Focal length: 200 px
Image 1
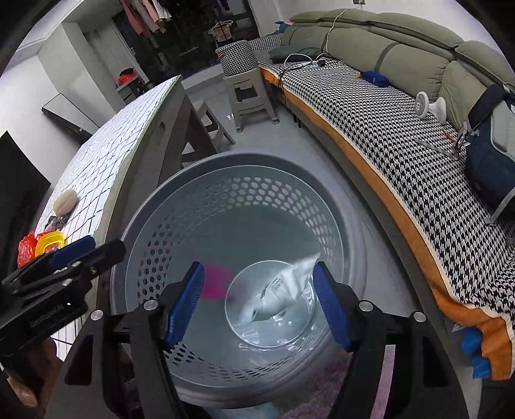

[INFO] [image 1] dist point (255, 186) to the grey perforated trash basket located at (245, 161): 3.9 cm
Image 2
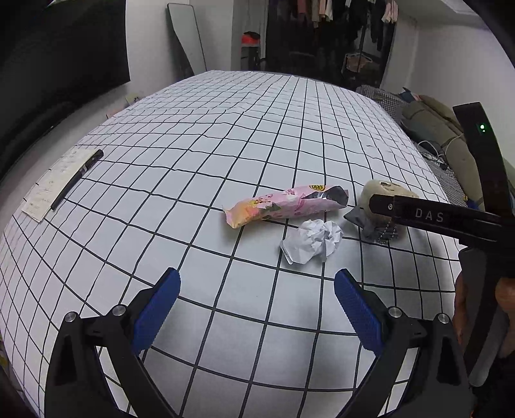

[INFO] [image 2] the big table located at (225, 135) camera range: 29.4 cm
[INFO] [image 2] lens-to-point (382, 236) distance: 17.6 cm
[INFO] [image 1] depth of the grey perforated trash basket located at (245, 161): 22.8 cm
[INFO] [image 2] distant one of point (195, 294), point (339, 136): Point (339, 136)
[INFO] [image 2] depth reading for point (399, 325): 5.5 cm
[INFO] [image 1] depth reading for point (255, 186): 25.4 cm
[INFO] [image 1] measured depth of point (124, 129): 43.7 cm
